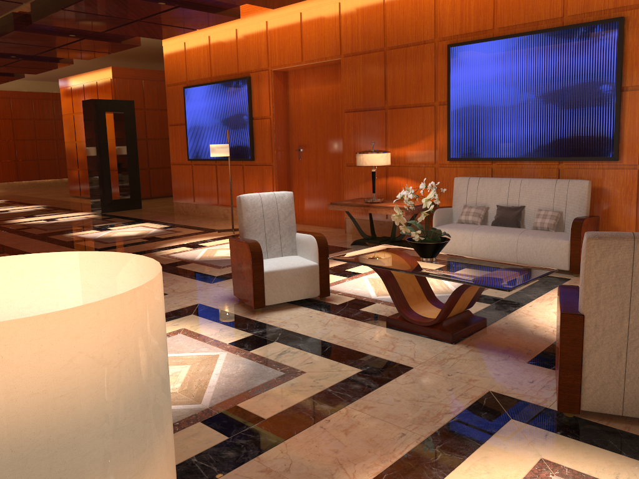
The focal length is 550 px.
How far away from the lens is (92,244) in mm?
8267

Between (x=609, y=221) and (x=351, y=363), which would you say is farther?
(x=609, y=221)

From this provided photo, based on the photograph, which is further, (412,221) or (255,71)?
(255,71)

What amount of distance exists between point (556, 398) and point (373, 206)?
171 inches

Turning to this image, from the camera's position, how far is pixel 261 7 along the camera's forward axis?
30.3ft

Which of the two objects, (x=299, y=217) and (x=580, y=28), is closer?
(x=580, y=28)

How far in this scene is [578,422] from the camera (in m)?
2.74

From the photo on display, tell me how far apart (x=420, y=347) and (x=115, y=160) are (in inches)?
499

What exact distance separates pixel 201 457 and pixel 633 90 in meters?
5.44

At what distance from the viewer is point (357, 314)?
4565 millimetres

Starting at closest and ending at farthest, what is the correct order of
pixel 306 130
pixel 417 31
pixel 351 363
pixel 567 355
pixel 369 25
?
pixel 567 355
pixel 351 363
pixel 417 31
pixel 369 25
pixel 306 130

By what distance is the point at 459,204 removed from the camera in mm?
6795

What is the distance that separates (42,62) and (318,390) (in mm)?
11300

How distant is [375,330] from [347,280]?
5.07 feet

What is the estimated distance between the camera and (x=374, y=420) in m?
2.82

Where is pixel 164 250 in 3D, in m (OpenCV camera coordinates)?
(-2.14, 0.46, 7.64)

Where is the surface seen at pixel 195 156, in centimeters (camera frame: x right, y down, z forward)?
(-246, -121, 1091)

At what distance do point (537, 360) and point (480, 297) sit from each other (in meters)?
1.43

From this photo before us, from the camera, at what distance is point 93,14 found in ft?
25.4

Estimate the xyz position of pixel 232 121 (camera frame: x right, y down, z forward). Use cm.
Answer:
(-157, -174, 999)

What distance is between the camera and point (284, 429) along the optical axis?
276cm

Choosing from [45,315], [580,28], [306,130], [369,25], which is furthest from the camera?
[306,130]

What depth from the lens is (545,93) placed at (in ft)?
20.3
